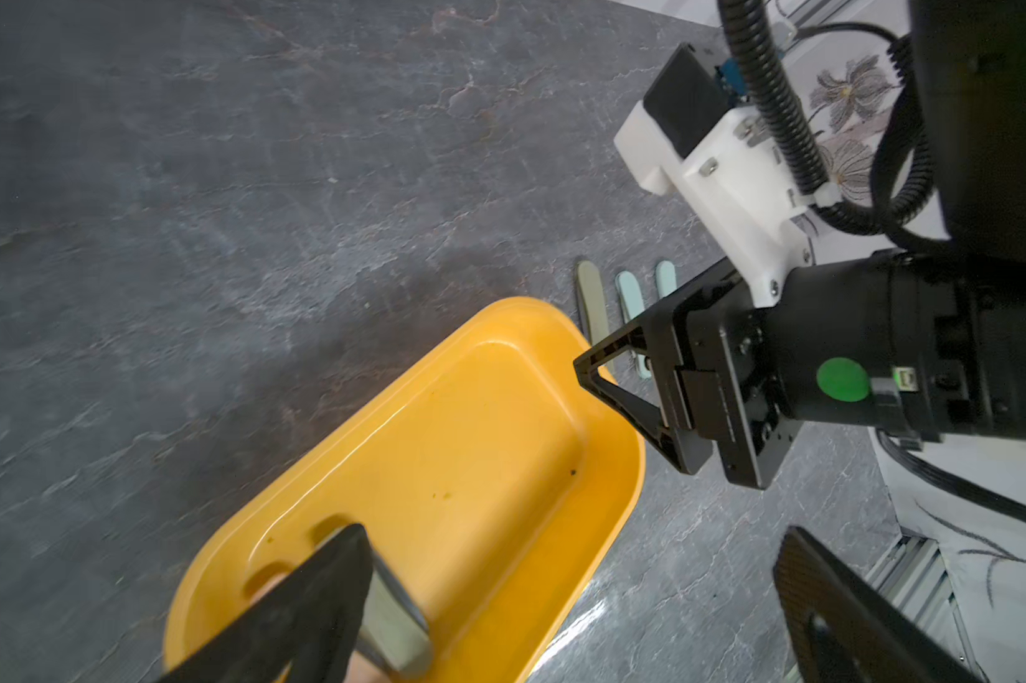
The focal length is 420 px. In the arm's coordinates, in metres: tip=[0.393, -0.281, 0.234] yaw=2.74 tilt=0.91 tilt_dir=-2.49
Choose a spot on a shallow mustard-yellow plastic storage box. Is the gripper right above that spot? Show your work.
Shallow mustard-yellow plastic storage box: at (485, 470)
Going straight down, the gripper lands at: (389, 481)
Offset right in the image ~ 0.065 m
Offset up in the image ~ 0.005 m
Image right, in the arm's axes = (cos(yaw), sin(yaw)) = (cos(2.74), sin(2.74)) = (-0.920, 0.391)
Image up, in the arm's axes = (-sin(yaw), cos(yaw)) = (-0.391, -0.920)
Move = offset right * image right + offset up * image up = 0.065 * (-0.920, 0.391) + 0.005 * (-0.391, -0.920) = (-0.062, 0.021) m
Target = tip + move = (0.393, -0.281) + (-0.062, 0.021) = (0.331, -0.260) m
Distance to move = sqrt((-0.062)**2 + 0.021**2) = 0.065 m
Lined up (within 0.02 m)? 0.065 >= 0.02, so no
